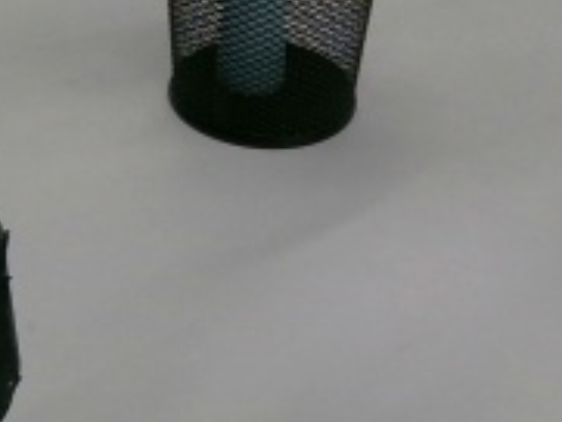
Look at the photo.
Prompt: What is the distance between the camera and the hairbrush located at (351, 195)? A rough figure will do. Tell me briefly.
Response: I can't see the hairbrush here.

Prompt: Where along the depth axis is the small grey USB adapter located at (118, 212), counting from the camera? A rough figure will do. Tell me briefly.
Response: I can't spot any small grey USB adapter.

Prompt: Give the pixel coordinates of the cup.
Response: (262, 23)

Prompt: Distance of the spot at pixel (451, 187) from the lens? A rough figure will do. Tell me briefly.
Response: The estimated depth of the spot at pixel (451, 187) from the camera is 11 inches.

